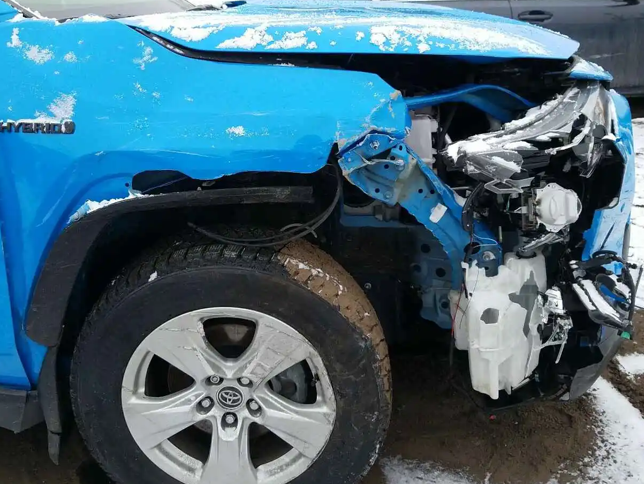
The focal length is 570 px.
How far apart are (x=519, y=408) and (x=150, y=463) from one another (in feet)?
4.66

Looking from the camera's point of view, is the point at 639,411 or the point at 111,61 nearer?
the point at 111,61

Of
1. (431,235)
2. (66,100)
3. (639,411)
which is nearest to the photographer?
(66,100)

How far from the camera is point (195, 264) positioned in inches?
63.0

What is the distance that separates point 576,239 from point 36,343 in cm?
169

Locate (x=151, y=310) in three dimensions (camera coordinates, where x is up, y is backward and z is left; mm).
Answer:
(-195, -1616, 491)

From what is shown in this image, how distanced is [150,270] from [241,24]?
2.53ft

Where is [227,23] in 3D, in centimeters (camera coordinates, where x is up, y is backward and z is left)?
(65, -167, 28)

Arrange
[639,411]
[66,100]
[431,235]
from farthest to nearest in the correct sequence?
[639,411] > [431,235] > [66,100]

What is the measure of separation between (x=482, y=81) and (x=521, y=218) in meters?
0.64

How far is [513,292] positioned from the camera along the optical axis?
1.68 meters

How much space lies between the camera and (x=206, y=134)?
1.49 meters

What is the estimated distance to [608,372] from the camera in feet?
8.28

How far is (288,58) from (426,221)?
615 millimetres

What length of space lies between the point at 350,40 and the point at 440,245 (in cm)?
73

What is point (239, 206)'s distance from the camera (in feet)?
6.00

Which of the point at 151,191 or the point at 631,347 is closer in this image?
the point at 151,191

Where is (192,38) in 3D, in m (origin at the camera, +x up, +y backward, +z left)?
(0.58, -1.57, 0.36)

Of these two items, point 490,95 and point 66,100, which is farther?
point 490,95

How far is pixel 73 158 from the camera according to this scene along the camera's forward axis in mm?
1484

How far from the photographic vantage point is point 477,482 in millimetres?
2018

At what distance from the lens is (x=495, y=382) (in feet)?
5.65

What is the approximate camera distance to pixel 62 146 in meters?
1.48
